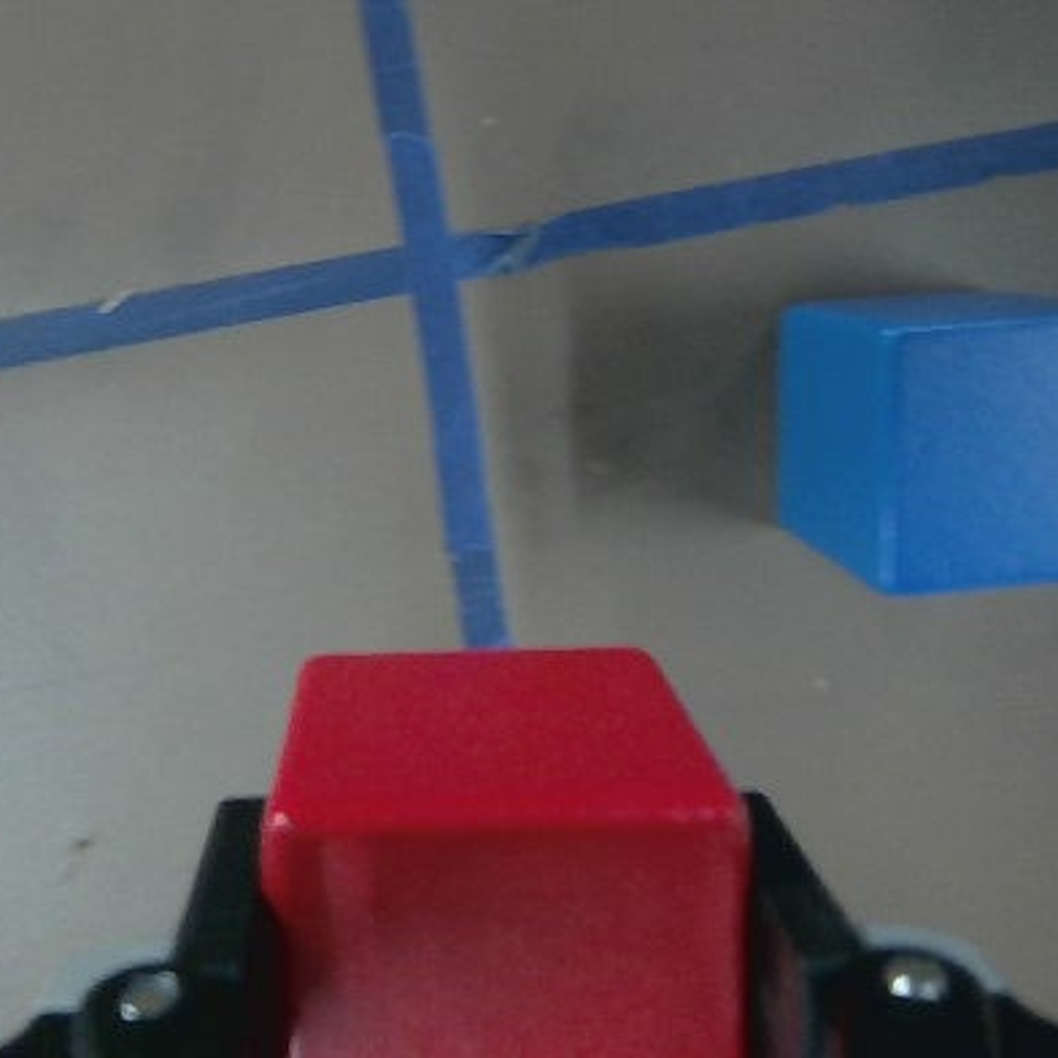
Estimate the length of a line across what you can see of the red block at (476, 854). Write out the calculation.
Real size: about 5.0 cm
Endpoints: (263, 854), (746, 854)
Size in the image = 746 - 263 = 483 px
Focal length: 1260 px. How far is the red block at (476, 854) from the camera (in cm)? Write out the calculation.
Distance from the camera = focal length * real size / size in the image = 1260 * 5.0 / 483 = 13.0 cm
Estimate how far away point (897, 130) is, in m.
0.26
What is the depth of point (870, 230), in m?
0.26
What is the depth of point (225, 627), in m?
0.27
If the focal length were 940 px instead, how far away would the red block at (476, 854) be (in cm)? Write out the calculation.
Distance from the camera = focal length * real size / size in the image = 940 * 5.0 / 483 = 9.7 cm
